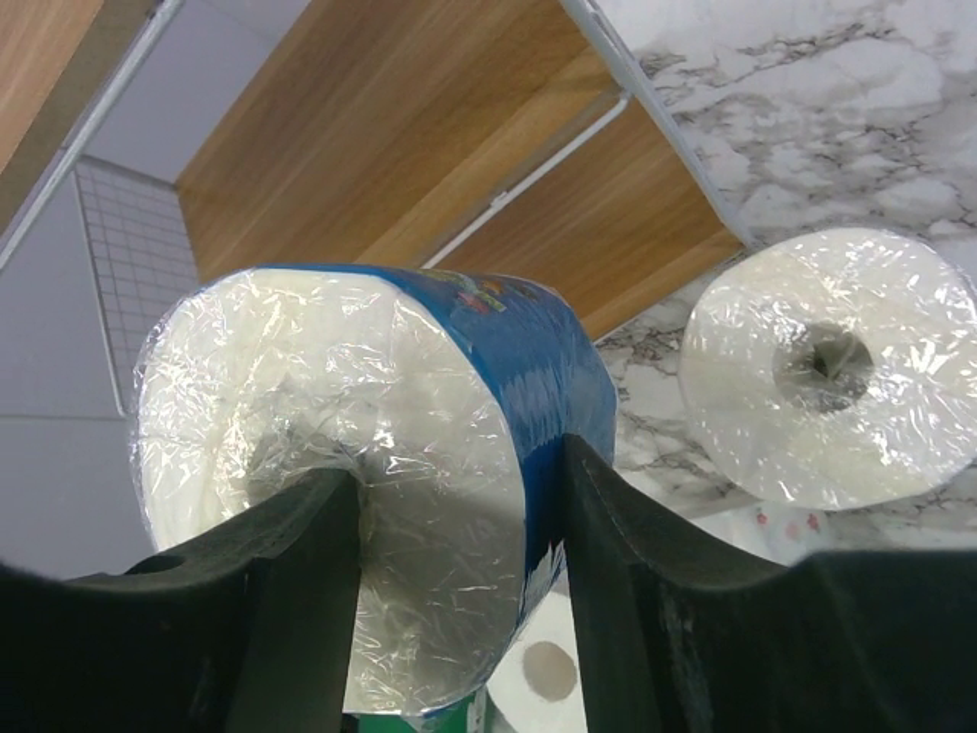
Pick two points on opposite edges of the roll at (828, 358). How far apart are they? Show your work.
Physical size ≈ 10.6 cm
Edge pixels: (828, 231), (828, 509)
Size in pixels = 509 - 231 = 278 px
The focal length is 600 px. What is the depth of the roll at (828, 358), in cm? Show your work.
Distance from the camera = focal length × physical size / size in pixels = 600 × 10.6 / 278 = 22.9 cm
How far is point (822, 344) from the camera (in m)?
0.23
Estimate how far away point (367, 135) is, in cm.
32.1
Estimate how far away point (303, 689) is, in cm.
8.4
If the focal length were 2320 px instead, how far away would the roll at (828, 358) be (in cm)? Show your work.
Distance from the camera = focal length × physical size / size in pixels = 2320 × 10.6 / 278 = 88.5 cm
